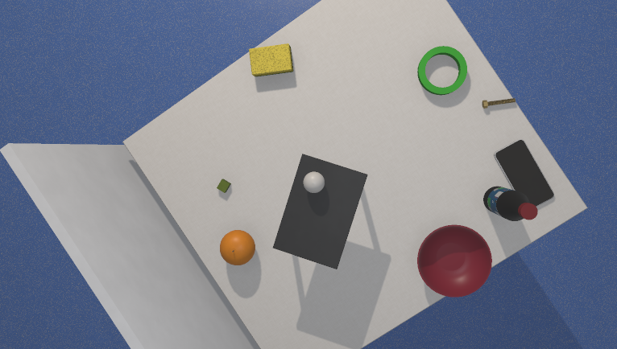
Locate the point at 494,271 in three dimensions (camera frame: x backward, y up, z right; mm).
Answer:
(-1857, -336, 645)

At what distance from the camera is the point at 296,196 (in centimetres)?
110.0

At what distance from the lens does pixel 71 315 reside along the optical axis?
201.7cm

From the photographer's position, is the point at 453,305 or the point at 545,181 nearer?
the point at 545,181

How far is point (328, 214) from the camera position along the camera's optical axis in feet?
3.595

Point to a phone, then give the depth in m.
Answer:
(523,172), 1.183 m

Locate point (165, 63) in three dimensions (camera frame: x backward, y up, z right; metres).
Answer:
(-1.935, 0.402, -0.515)

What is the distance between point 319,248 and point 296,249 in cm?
4.7

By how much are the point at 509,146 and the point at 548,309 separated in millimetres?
928

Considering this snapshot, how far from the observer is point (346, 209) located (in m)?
1.092

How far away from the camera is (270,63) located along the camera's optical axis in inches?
47.29

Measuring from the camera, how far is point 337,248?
1097mm

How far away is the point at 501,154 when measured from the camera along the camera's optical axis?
118.6cm

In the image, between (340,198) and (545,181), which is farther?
(545,181)

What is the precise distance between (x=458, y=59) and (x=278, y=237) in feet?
1.803

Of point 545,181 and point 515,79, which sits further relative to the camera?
point 515,79

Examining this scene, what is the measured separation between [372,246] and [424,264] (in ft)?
0.405

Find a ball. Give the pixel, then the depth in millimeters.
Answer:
(313, 182), 1053 millimeters

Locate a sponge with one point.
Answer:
(271, 60)

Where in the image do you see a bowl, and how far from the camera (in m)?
(454, 260), 1.211 m

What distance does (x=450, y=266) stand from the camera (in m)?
1.213
